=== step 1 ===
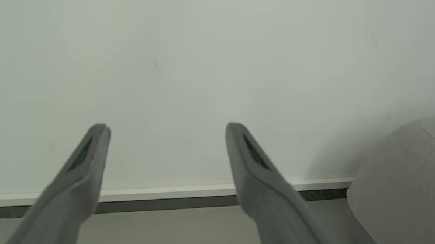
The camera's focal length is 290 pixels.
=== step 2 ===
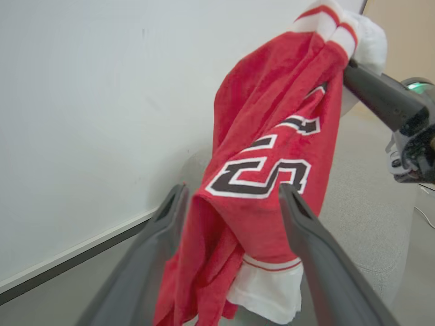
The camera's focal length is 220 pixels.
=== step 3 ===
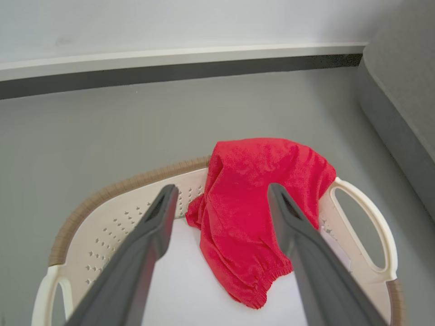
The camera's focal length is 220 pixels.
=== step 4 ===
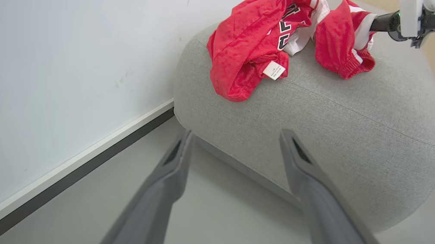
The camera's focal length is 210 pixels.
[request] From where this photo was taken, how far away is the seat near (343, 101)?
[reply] Approx. 334 mm.
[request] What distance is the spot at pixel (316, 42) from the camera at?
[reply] Approx. 350 mm.
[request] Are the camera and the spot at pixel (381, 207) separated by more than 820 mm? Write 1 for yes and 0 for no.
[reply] 0
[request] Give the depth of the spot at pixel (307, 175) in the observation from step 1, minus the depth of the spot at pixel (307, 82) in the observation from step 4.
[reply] 424 mm.
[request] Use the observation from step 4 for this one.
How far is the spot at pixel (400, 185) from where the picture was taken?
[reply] Approx. 311 mm.
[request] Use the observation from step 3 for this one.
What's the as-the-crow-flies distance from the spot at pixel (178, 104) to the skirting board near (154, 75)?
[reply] Approx. 80 mm.
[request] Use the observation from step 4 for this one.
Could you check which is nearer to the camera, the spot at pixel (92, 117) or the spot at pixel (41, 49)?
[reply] The spot at pixel (41, 49).
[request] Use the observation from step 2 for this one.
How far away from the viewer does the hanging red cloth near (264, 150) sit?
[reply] Approx. 122 mm.
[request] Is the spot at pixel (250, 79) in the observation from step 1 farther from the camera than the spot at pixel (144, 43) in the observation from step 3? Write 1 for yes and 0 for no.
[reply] 1
